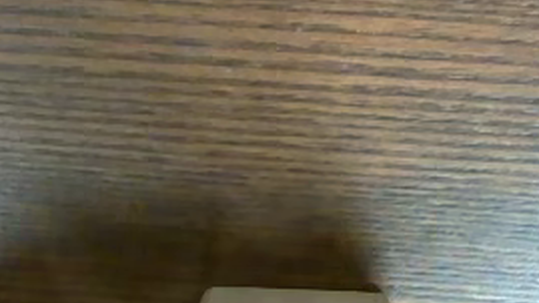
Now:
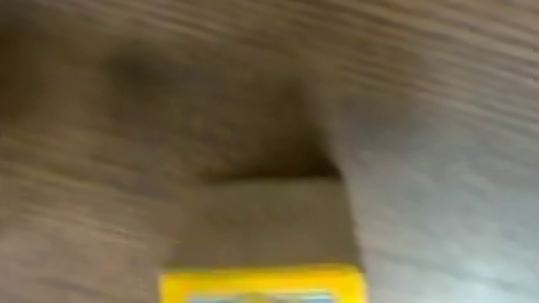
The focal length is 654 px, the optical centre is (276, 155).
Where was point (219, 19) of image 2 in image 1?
[298, 131]
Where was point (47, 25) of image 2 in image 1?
[113, 176]
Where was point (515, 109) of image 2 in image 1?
out of view
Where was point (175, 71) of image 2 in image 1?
[260, 198]
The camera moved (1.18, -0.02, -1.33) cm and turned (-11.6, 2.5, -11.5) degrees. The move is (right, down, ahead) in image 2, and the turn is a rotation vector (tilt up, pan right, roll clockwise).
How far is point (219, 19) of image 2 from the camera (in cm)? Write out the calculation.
Same point in image 1: (298, 131)
Lens distortion: small
Without the rotation = (298, 131) rotated by (11.6, -2.5, 11.5) degrees = (288, -1)
Shift in x = 288 - 219 = 69 px
Pixels from centre = 288 - 276 = 12 px
Depth = (focal length · move right - pixels from centre · move ahead) / shift = (654 · 1.18 - 12 · (-1.33)) / 69 = (771.72 - (-15.96)) / 69 = 787.68 / 69 = 11.4 cm
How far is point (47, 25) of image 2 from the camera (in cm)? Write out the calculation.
Same point in image 1: (113, 176)
Lens distortion: small
Without the rotation = (113, 176) rotated by (11.6, -2.5, 11.5) degrees = (92, 6)
Shift in x = 92 - 47 = 45 px
Pixels from centre = 92 - 276 = -184 px
Depth = (focal length · move right - pixels from centre · move ahead) / shift = (654 · 1.18 - (-184) · (-1.33)) / 45 = (771.72 - 244.72) / 45 = 527 / 45 = 11.7 cm
